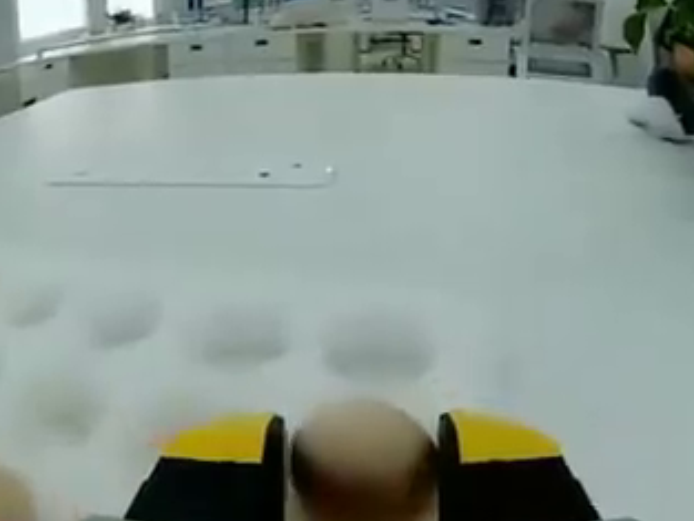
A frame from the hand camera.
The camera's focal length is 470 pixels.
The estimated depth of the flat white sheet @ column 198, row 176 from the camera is 40.8 cm.
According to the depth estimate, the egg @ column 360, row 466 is 9.8 cm from the camera.
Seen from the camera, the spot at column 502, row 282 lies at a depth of 25.5 cm.
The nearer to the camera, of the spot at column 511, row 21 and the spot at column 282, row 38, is the spot at column 282, row 38.
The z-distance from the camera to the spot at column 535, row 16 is 240.5 cm.
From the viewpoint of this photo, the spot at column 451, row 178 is 38.7 cm away.
